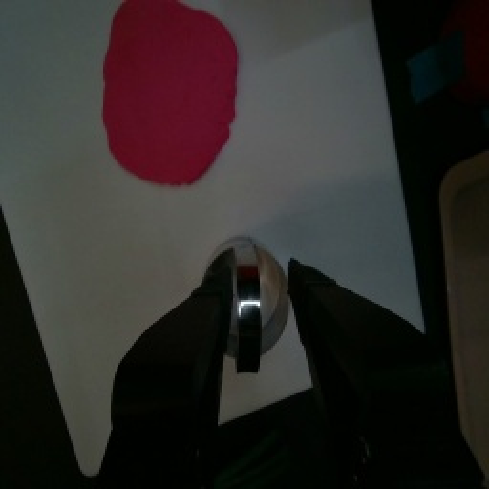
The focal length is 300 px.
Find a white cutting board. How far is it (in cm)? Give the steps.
Location: (308, 167)
Edges: (14, 243), (399, 181)
Size in pixels = √((399 − 14)² + (243 − 181)²) = 390 px
Physical size ≈ 26.2 cm
Distance = focal length × physical size / size in pixels = 300 × 26.2 / 390 = 20.2 cm
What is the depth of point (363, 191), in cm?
20.7
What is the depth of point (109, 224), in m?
0.198
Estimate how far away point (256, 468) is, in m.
0.226
